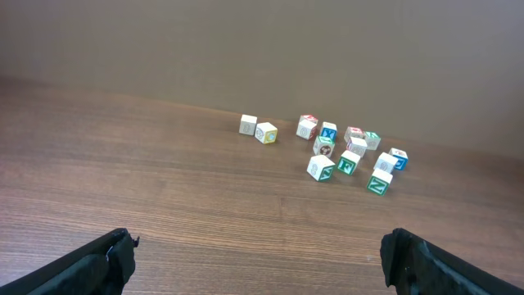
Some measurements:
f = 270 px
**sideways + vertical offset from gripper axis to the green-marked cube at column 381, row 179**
right 19.2cm, down 16.4cm

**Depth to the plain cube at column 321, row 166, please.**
about 43.7cm

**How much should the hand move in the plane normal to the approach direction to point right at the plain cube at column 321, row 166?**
right 9.5cm, down 14.8cm

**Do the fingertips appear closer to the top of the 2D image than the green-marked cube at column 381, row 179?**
no

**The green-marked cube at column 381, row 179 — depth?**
about 43.4cm

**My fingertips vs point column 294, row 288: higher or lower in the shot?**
higher

